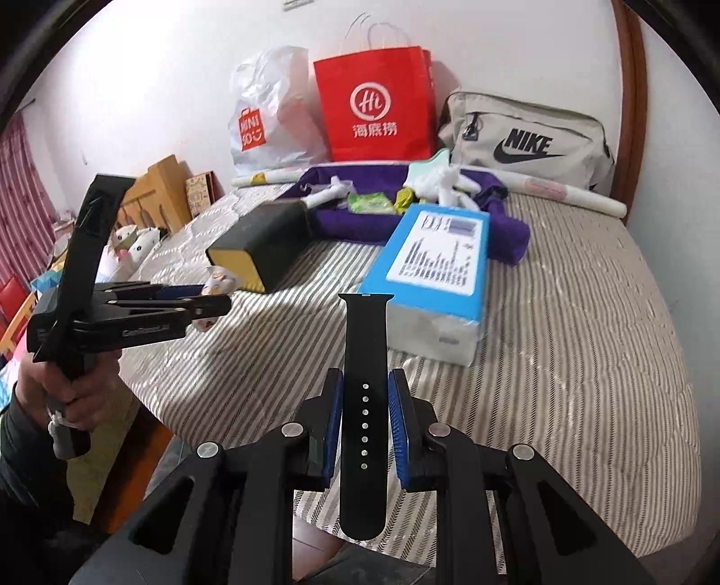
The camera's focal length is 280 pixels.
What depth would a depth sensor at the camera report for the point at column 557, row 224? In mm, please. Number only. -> 346
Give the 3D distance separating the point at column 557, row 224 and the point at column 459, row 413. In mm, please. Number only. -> 352
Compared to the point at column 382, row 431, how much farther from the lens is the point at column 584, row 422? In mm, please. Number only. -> 45
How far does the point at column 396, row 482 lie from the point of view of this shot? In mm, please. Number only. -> 157
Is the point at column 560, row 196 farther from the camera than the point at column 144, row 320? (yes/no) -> yes
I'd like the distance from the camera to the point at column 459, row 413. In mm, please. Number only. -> 184
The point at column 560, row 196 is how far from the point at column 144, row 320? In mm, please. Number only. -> 587
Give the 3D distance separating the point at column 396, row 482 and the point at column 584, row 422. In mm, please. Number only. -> 154
